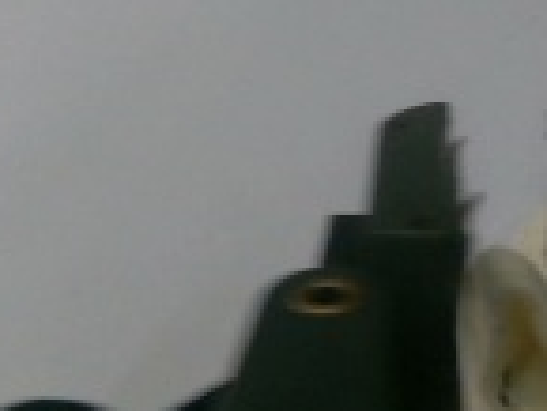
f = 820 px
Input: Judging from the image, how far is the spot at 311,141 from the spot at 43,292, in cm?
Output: 5.8cm.
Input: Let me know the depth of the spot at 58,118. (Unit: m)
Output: 0.186m.
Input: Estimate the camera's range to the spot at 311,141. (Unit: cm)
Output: 17.0cm.
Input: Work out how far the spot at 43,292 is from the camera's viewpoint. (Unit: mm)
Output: 166mm.
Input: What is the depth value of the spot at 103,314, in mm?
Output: 160mm.
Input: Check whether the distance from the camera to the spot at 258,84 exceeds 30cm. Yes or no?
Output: No.
